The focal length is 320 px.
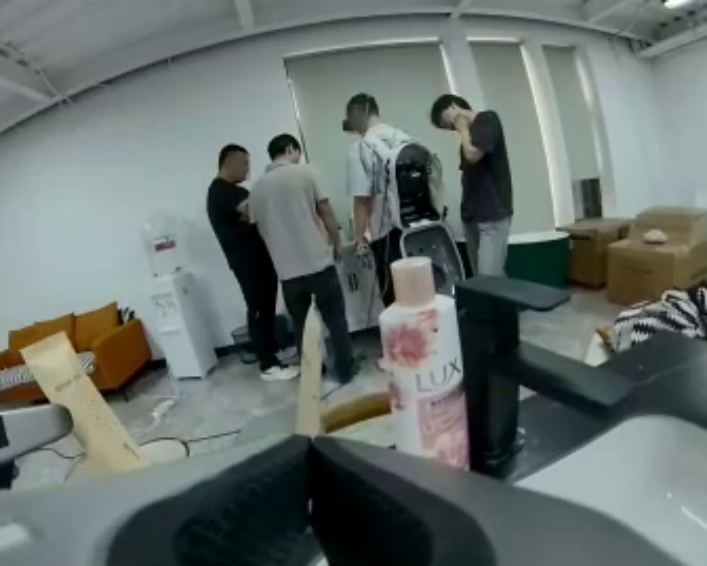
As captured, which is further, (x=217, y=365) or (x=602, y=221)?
(x=602, y=221)

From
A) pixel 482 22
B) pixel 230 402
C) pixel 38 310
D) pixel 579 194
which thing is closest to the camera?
pixel 230 402

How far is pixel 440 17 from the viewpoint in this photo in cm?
262.1

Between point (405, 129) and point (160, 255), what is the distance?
7.918ft

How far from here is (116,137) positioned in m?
2.218

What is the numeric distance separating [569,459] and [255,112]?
2925mm

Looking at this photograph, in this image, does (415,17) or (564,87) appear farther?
(564,87)

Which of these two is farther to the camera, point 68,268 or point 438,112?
point 68,268

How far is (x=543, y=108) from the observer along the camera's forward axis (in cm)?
298.7

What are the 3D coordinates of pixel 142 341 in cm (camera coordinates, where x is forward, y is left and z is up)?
(249.1, 191.6, -55.0)

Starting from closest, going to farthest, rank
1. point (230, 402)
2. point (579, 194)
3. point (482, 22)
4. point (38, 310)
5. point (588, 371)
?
1. point (588, 371)
2. point (230, 402)
3. point (38, 310)
4. point (482, 22)
5. point (579, 194)

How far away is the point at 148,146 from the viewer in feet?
7.539

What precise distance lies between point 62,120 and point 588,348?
462.0 cm

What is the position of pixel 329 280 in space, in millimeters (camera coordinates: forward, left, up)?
(1847, 140, 12)

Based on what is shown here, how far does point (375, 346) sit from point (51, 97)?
3.597m

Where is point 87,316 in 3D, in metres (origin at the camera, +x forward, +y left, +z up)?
(2.289, 2.400, -0.316)

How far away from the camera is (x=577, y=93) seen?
3094 millimetres

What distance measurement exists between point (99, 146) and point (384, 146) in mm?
2543

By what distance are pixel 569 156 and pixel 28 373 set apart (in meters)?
5.871

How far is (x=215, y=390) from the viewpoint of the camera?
2136 millimetres

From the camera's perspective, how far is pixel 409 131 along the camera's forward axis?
2.795m

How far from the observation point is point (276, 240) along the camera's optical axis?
69.29 inches

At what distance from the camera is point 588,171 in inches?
129.92
